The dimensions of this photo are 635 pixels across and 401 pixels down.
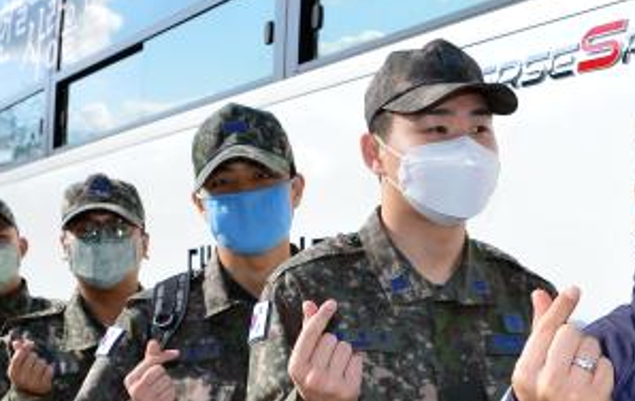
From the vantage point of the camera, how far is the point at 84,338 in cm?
343

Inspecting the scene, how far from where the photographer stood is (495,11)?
267 cm

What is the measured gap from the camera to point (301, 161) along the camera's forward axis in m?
3.36

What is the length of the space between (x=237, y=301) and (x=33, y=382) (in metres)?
0.76

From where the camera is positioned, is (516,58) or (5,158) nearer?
(516,58)

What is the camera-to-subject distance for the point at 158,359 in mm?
2542

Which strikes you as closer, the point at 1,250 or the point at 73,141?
the point at 1,250

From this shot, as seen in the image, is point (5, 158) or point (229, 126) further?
point (5, 158)

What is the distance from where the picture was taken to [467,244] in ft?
7.39

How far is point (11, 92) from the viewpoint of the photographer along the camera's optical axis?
6.06m

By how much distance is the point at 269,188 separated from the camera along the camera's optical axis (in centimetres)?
274

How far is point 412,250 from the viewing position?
2208mm

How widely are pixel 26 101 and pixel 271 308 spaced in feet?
12.9

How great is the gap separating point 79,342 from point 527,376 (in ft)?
7.90

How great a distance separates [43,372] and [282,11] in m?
1.27

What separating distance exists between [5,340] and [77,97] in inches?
72.4

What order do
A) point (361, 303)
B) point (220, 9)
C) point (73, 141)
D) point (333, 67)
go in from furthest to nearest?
point (73, 141) > point (220, 9) > point (333, 67) > point (361, 303)

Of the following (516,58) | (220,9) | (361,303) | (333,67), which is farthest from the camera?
(220,9)

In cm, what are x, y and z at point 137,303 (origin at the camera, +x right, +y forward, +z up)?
(-45, 289, -26)

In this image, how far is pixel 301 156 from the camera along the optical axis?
3.36 meters

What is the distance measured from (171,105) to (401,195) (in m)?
2.22

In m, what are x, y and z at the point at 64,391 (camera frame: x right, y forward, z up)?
(-0.73, 3.37, -0.55)

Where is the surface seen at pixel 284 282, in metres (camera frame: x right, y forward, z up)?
(-0.06, 2.17, -0.15)
